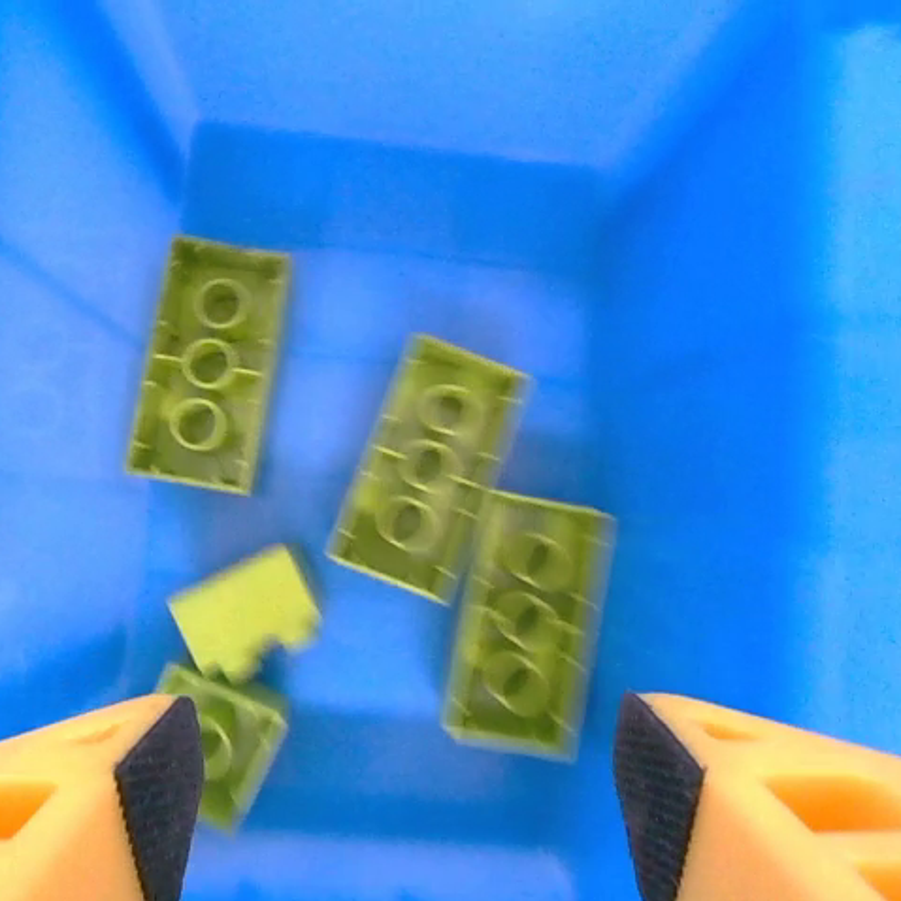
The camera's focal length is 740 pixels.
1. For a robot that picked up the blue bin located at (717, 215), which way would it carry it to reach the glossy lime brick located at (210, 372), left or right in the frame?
left
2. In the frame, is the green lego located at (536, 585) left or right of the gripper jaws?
right
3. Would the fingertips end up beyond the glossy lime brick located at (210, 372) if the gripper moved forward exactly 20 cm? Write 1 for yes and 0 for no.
1
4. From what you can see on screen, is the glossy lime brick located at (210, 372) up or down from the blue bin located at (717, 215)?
down
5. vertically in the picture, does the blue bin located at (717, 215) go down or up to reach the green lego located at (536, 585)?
down
